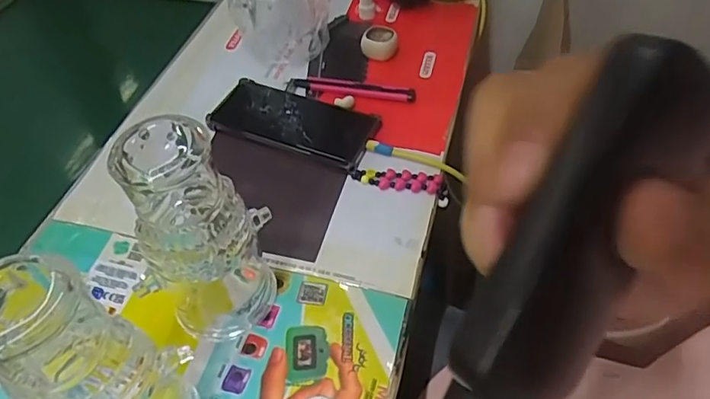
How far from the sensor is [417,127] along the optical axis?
57.9 cm

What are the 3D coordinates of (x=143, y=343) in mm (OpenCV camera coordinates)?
(-123, 84, 311)

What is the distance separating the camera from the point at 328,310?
42.1 centimetres

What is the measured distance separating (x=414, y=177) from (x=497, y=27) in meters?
0.517

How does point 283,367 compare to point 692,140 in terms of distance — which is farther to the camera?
point 283,367

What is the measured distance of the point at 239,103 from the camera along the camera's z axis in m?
0.564

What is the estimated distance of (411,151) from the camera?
1.696ft

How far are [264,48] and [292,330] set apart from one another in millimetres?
346

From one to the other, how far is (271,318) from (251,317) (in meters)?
0.015

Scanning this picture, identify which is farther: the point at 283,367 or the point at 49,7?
the point at 49,7

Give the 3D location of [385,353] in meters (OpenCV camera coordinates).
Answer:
(0.023, 0.114, 0.394)

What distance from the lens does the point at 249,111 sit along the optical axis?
0.560m

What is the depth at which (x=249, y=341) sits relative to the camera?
1.326 ft

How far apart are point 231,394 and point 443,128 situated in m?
0.343

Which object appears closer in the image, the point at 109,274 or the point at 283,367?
the point at 283,367

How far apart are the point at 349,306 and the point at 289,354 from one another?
59 millimetres

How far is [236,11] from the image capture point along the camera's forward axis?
59.0cm

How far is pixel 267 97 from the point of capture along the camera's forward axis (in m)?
0.570

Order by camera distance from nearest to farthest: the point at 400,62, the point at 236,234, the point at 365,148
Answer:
1. the point at 236,234
2. the point at 365,148
3. the point at 400,62

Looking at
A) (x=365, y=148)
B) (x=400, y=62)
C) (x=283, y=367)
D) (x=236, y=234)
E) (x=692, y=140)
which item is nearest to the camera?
(x=692, y=140)

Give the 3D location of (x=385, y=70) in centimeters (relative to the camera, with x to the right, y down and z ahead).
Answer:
(3.5, -14.9, 61.8)

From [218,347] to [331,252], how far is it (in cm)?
11.5

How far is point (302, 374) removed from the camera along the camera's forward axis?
0.387 metres
